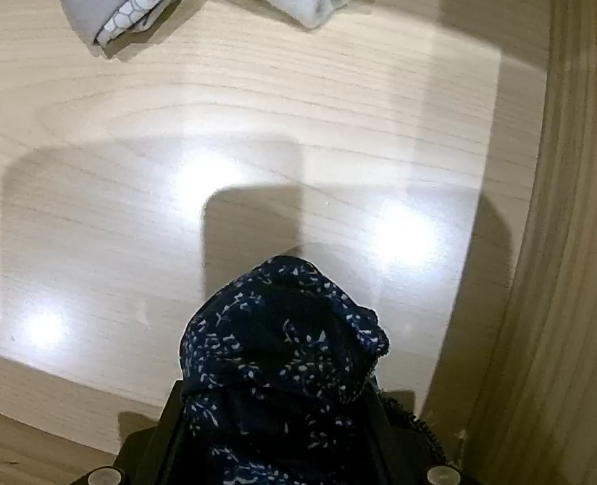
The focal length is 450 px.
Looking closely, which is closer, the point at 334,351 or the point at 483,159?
the point at 334,351

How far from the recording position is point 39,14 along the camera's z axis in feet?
0.375

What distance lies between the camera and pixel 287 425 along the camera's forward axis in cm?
8.7

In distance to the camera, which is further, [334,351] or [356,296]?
[356,296]

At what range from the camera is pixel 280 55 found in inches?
4.67

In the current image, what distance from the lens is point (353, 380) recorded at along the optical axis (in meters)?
0.096

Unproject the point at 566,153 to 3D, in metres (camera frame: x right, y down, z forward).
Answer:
(0.077, -0.027, 0.110)

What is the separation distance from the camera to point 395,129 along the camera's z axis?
12.1 centimetres

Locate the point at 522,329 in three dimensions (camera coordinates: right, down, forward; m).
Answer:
(0.065, 0.024, 0.117)

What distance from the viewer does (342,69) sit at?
119mm

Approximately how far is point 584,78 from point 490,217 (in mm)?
52

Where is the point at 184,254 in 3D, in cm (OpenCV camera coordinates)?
(-3.1, 0.3, 12.1)

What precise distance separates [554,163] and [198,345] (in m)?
0.110

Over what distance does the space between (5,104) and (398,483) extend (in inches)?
5.87

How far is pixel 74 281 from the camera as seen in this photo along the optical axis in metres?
0.120

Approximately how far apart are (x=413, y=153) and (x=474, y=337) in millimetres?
58

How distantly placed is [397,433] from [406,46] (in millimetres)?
103

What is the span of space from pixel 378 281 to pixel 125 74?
0.094 metres

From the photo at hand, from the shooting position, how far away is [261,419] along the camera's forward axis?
0.086 m

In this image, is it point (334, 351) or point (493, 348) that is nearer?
point (334, 351)

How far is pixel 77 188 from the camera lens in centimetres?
11.9
